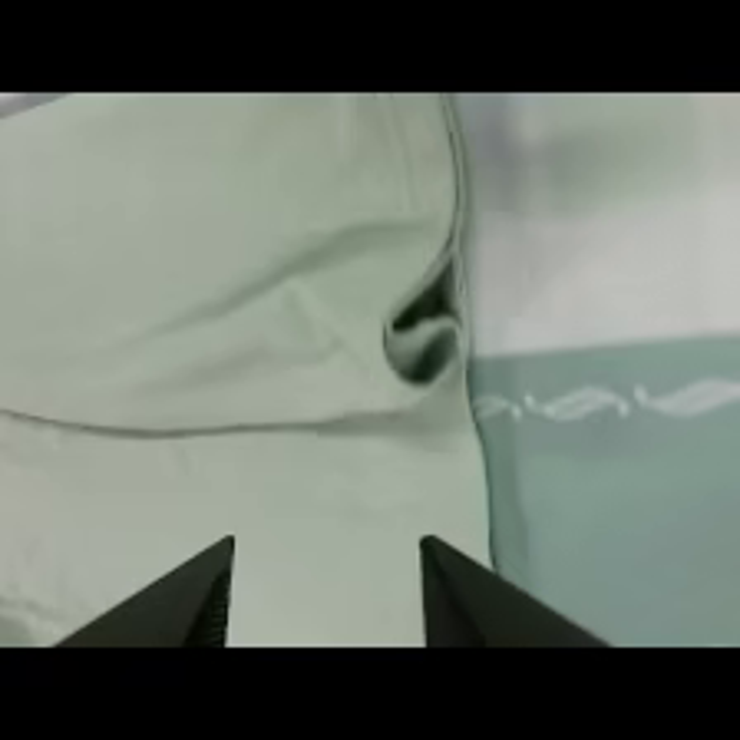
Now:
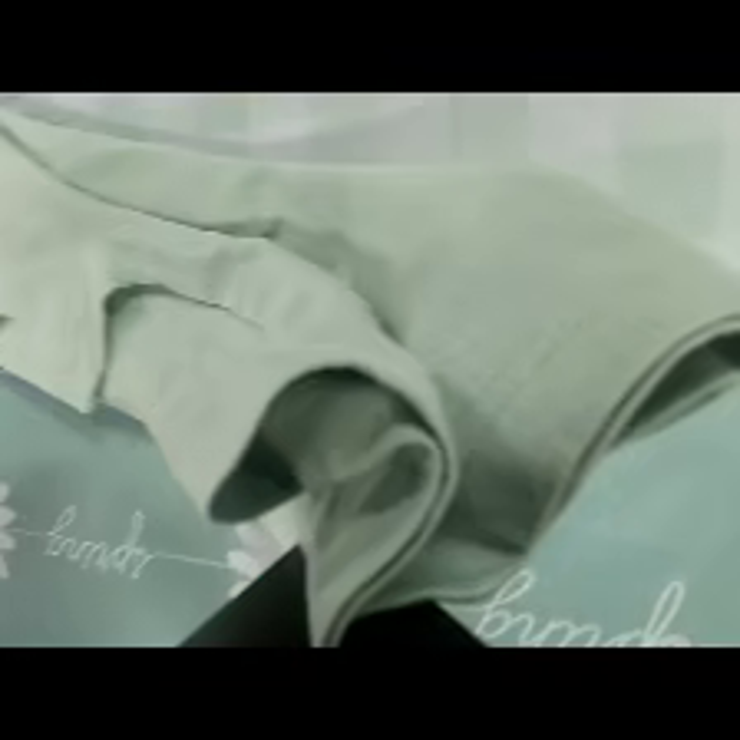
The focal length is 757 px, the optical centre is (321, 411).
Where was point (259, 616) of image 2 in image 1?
on the gripper
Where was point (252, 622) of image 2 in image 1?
on the gripper
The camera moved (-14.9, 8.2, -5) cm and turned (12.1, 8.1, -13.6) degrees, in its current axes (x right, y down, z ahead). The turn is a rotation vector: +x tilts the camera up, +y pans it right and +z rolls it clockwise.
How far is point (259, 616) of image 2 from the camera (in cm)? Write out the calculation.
In image 1: it moves with the camera, so can't triangulate
Depth by eye ~ 14.3 cm
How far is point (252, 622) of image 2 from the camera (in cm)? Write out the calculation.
In image 1: it moves with the camera, so can't triangulate
Depth by eye ~ 14.1 cm
